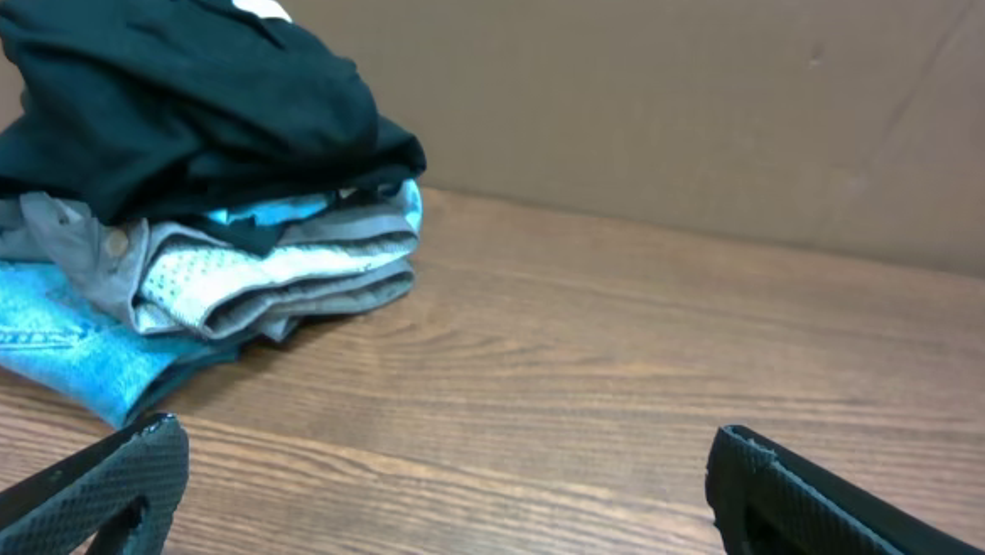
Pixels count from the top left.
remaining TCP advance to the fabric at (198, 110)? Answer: approx. 20.6 centimetres
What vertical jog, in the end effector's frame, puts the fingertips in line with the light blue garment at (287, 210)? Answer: down: 5.3 centimetres
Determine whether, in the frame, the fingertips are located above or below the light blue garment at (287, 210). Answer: below
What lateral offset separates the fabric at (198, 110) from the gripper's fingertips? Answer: left: 12.7 centimetres
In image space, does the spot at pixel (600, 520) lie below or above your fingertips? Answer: below
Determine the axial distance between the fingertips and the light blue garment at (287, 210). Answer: approx. 24.5 centimetres
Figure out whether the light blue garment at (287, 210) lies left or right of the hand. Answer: left
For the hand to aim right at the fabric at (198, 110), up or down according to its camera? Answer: up
